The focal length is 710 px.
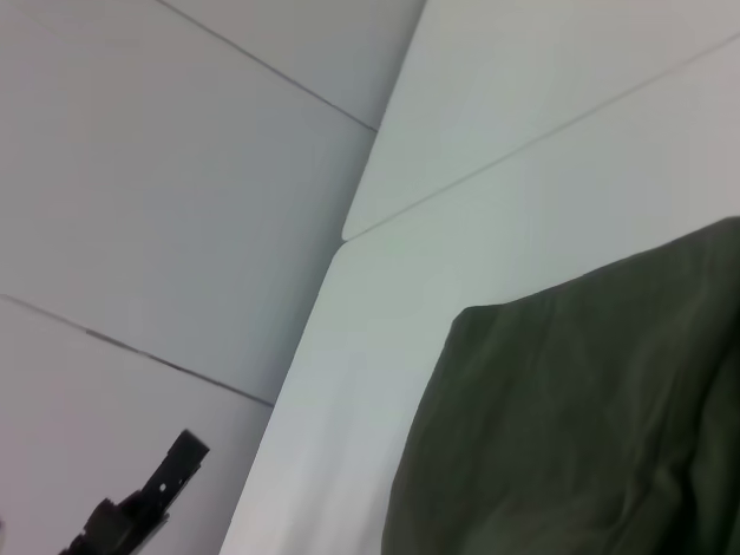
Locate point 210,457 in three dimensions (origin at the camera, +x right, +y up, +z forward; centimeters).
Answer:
(-18.9, -21.4, 85.4)

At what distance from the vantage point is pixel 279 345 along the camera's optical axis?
2.946 feet

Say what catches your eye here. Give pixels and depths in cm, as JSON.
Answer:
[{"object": "shirt", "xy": [582, 441], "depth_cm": 35.4}]

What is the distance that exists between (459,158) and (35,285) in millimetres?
480

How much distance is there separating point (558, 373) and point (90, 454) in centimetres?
60.0

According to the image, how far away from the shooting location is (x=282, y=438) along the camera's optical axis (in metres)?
0.763

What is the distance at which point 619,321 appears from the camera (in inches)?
14.50

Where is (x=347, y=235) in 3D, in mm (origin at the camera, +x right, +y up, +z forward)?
(-28, 51, 875)

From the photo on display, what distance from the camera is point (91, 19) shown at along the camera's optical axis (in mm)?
836

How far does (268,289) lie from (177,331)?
121 mm

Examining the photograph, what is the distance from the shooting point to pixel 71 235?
0.810 m

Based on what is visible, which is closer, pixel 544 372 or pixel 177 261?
pixel 544 372

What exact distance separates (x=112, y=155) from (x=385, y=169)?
0.317 metres

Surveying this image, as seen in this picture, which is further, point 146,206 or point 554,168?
point 146,206

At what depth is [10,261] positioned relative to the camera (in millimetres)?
783

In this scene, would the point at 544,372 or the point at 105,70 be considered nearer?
the point at 544,372

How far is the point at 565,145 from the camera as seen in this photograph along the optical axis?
0.510 meters

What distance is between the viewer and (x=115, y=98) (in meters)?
0.841
